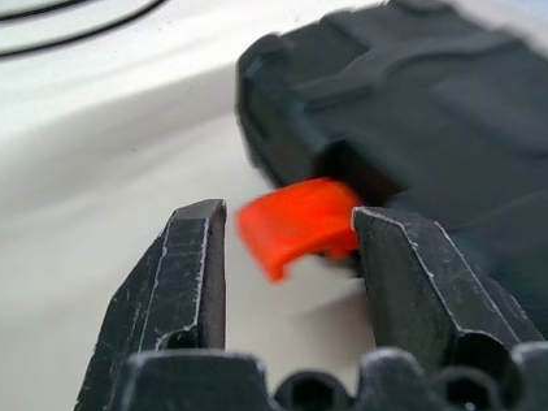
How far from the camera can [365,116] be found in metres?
0.193

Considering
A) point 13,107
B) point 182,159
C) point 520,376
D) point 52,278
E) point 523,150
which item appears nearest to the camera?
point 520,376

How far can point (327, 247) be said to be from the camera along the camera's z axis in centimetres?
16.2

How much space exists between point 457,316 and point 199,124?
258 millimetres

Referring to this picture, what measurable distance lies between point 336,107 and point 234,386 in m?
0.155

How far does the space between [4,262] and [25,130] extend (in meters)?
0.116

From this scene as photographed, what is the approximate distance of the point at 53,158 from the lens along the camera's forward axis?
0.298m

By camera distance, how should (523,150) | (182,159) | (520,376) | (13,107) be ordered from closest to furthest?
1. (520,376)
2. (523,150)
3. (182,159)
4. (13,107)

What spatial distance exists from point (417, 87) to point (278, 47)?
0.219ft

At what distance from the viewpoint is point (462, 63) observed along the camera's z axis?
226mm

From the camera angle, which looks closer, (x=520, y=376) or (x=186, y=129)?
(x=520, y=376)

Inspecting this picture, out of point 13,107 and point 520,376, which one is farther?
point 13,107

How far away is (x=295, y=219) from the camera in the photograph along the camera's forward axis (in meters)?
0.165

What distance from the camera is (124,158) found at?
0.290 metres

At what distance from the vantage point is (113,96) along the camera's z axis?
345 millimetres

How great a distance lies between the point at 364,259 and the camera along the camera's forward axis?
113 millimetres

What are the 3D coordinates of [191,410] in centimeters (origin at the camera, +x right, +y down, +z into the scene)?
(-0.9, 2.3, 5.6)

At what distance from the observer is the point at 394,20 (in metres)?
0.257

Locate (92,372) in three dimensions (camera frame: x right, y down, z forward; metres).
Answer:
(-0.023, 0.021, 0.064)

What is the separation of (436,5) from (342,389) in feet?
0.822

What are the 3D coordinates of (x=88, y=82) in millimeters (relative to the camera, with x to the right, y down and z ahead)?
(-134, -89, 365)

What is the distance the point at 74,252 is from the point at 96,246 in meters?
0.011

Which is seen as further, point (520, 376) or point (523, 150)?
point (523, 150)
